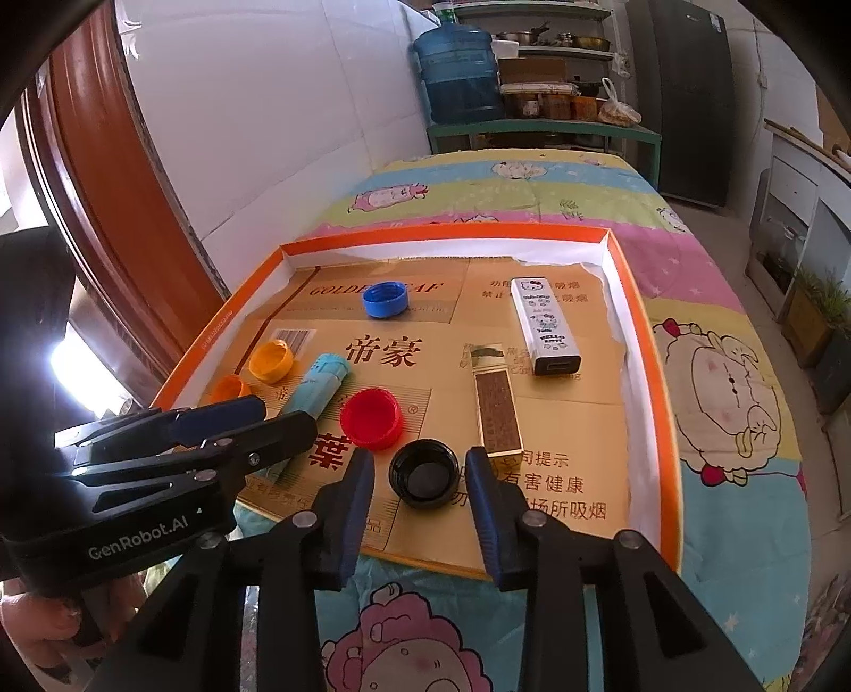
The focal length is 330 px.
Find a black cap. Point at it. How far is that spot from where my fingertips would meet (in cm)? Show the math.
Where the fingertips would meet: at (425, 461), depth ≈ 12.9 cm
Black cap: at (424, 471), depth ≈ 14.1 cm
Ahead = object depth − fingertip depth = 14.1 − 12.9 = 1.2 cm
Right of the fingertips ≈ 0.0 cm
Down from the fingertips ≈ 0.8 cm
Straight-line distance = √(ahead² + right² + down²) = √(1.2² + 0.0² + 0.8²) = 1.4 cm
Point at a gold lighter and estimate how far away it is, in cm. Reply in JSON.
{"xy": [498, 413], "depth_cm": 13.6}
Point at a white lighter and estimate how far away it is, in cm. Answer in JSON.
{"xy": [545, 325], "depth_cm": 17.0}
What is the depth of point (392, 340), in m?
0.20
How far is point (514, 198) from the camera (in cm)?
33.6
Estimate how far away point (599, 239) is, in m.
0.20
